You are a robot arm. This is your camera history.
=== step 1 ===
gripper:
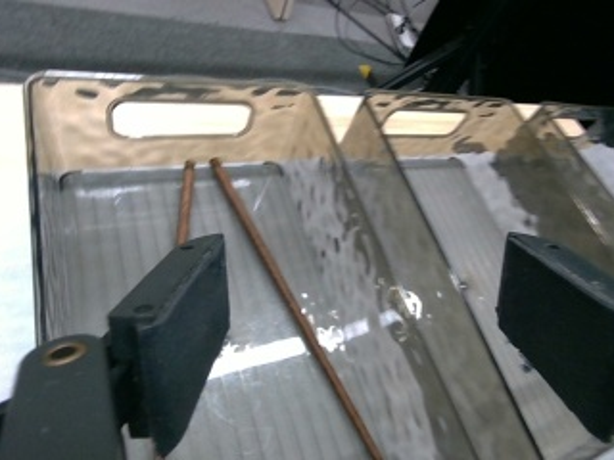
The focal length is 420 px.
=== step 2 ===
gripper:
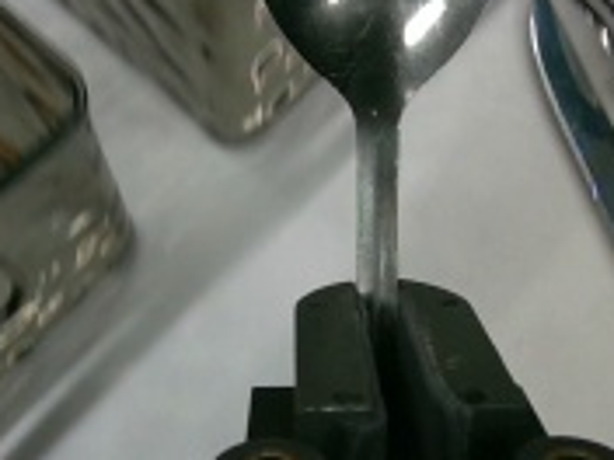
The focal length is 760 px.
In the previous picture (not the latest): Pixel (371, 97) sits 289 mm from the camera.
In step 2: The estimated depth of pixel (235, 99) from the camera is 200 mm.
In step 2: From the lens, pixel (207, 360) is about 204 mm away.
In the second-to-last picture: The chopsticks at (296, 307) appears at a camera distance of 261 mm.
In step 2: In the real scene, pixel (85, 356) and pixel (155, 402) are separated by 23 mm, point to point.
